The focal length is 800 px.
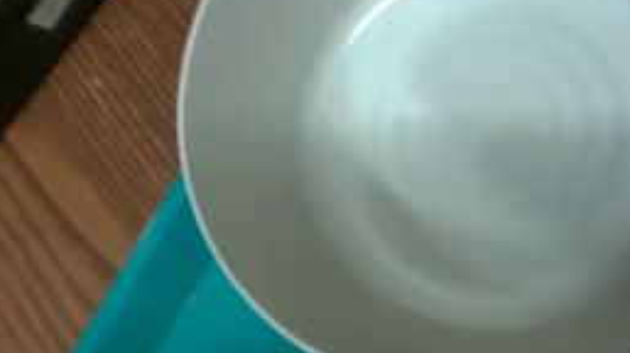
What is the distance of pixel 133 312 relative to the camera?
0.217 metres

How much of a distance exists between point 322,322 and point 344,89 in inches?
2.63

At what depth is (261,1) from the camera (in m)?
0.187

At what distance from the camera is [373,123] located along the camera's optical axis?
0.207 metres

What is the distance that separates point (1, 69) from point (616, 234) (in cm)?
17.3

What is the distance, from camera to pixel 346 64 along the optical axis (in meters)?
0.208

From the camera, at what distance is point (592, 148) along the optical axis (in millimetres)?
188

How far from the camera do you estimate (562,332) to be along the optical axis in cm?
16.9

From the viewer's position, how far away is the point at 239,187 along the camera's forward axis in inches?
7.16

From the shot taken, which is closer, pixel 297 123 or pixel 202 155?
pixel 202 155

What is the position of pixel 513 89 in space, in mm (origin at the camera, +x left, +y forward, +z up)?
(-46, 197, 21)

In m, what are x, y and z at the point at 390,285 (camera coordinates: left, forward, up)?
(-0.017, 0.193, -0.026)

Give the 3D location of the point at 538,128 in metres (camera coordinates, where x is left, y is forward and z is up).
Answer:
(-0.051, 0.193, 0.011)

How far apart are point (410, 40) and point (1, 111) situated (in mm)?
131

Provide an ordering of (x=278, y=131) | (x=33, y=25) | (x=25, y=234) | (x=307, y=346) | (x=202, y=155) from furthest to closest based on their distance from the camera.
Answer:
(x=25, y=234) > (x=33, y=25) > (x=278, y=131) > (x=202, y=155) > (x=307, y=346)

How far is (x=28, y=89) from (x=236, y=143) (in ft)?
0.322

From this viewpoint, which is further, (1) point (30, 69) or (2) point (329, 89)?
(1) point (30, 69)

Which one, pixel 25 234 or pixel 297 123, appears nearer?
pixel 297 123

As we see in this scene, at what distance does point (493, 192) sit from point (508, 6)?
0.148 ft

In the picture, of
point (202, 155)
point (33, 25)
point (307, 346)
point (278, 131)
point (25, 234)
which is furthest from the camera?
point (25, 234)

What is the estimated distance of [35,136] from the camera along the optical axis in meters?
0.253

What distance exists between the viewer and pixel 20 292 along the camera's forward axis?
0.807 feet

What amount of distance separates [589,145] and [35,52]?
0.159 meters
